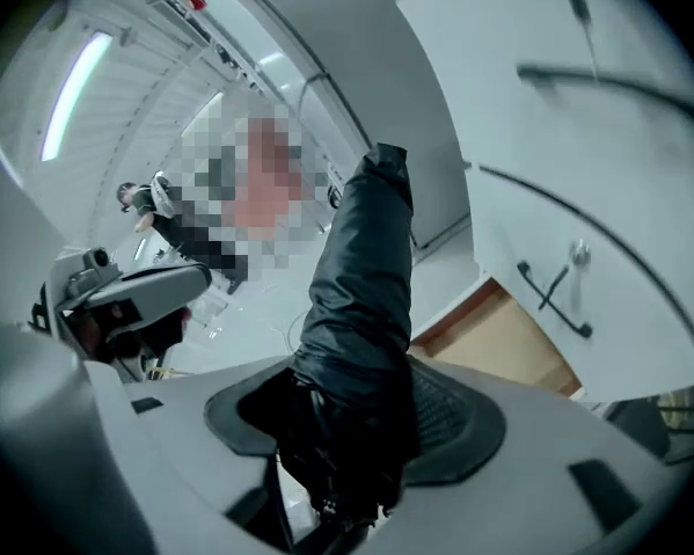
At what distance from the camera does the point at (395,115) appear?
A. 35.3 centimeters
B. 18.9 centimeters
A
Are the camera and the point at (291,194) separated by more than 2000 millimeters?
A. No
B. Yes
A
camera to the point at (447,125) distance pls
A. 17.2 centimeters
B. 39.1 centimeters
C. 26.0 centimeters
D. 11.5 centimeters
B
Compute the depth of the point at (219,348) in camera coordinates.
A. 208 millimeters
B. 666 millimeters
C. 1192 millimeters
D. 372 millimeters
C
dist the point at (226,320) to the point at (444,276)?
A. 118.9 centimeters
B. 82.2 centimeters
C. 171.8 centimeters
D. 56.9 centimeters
C
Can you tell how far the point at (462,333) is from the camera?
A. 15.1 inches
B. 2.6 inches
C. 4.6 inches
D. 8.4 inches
A
